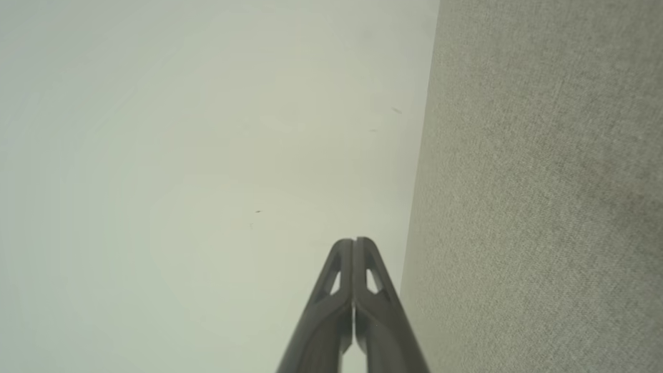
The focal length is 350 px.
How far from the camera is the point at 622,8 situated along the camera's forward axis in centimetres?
13.6

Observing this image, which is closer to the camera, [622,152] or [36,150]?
[622,152]

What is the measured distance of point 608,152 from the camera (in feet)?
0.45

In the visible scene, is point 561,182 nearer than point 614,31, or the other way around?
point 614,31

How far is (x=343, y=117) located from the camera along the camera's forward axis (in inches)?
20.68

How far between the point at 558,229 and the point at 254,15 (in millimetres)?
439

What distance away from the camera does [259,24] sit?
18.89 inches

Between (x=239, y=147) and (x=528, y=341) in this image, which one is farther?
(x=239, y=147)

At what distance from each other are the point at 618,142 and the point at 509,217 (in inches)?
3.32

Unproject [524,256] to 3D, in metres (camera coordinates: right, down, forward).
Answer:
(0.110, 0.039, 0.189)

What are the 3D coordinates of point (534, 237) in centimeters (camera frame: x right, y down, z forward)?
(11.0, 2.7, 18.1)

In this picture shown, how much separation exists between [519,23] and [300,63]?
32.6 cm

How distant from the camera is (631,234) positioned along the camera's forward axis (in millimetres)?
122

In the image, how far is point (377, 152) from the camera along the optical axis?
54.3cm

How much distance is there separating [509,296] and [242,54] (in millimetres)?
432

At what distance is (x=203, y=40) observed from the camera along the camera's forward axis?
1.588 feet

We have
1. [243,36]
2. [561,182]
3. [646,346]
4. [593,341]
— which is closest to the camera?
[646,346]

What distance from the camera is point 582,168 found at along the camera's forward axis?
0.15 metres

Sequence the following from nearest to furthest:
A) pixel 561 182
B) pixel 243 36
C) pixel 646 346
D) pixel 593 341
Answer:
pixel 646 346 < pixel 593 341 < pixel 561 182 < pixel 243 36

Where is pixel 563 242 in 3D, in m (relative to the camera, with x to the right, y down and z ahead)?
(0.112, 0.026, 0.158)

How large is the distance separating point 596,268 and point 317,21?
0.44m

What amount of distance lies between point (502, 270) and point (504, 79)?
0.12 m

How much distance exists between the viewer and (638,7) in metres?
0.13
